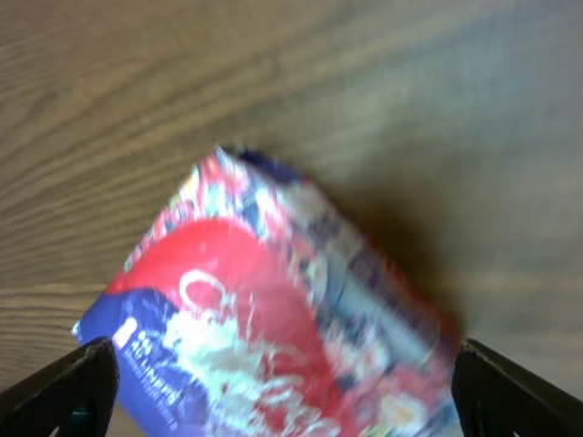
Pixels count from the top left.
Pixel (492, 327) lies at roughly 6.8 in from the camera.
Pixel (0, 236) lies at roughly 10.3 in from the camera.
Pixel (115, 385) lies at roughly 3.7 in from the camera.
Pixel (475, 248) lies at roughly 6.8 in from the camera.
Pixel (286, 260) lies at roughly 5.4 in from the camera.
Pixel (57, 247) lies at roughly 9.7 in from the camera.
